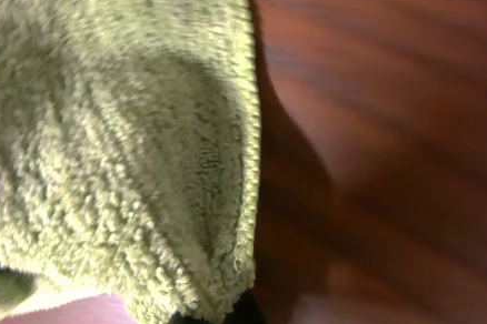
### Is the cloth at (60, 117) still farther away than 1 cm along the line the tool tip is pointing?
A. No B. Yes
B

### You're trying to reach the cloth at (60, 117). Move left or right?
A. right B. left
B

